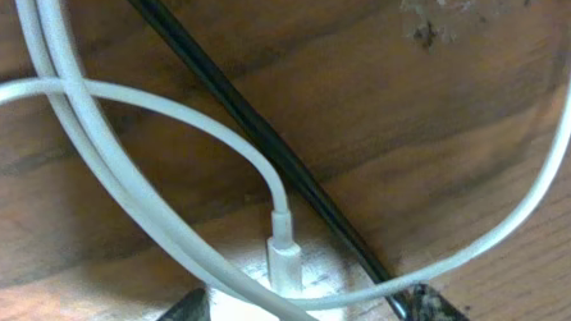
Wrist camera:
**Depth estimate for the spot at [365, 4], please. I need it in centimeters. Answer in JSON.**
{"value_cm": 9.3}

**What's the as-the-crow-flies distance from the spot at [240, 113] to the spot at [365, 4], in centimeters? Answer in JSON.**
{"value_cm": 3.7}

**how far away is the spot at [359, 173] from the camera in this shot
I need it in centimeters. Answer in JSON.**
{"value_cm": 10.1}

**Estimate depth: the spot at [542, 145]. I need it in centimeters. Answer in JSON.**
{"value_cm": 10.6}

**Camera-to-spot at [240, 113] range, in centimeters? Answer in JSON.**
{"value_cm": 9.3}

**Using depth, how far is the spot at [542, 145] from the spot at [359, 173], in centimeters? Answer in JSON.**
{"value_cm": 5.0}

**How far off is the spot at [563, 93] from whoever took this picture, in centimeters? Answer in JSON.**
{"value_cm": 10.3}

